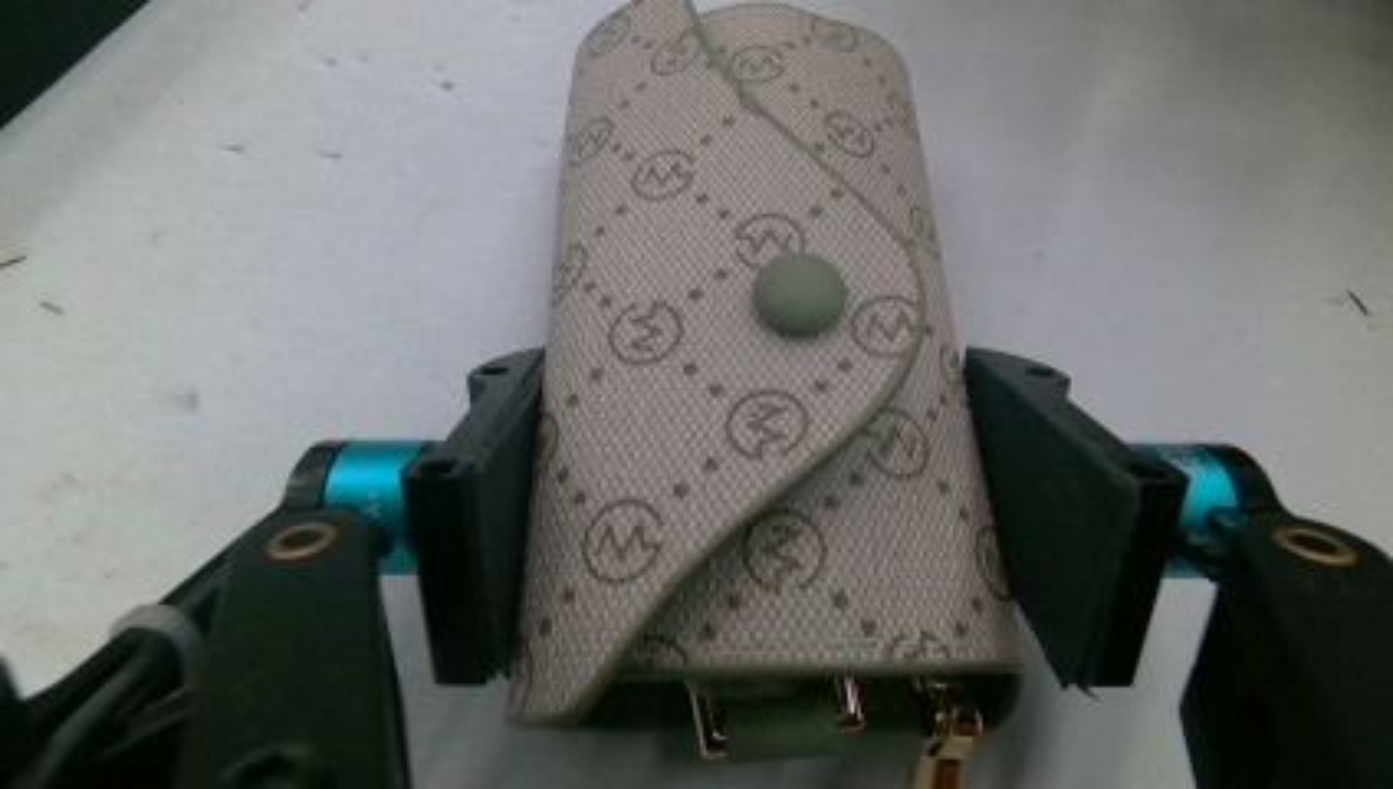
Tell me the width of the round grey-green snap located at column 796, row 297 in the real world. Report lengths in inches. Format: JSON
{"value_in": 0.4}

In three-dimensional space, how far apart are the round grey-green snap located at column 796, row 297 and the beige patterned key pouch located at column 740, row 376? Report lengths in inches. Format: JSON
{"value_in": 0.4}

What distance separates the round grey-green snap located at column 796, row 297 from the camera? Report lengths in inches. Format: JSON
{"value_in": 3.1}

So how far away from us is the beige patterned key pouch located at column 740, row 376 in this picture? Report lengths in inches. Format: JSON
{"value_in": 3.1}

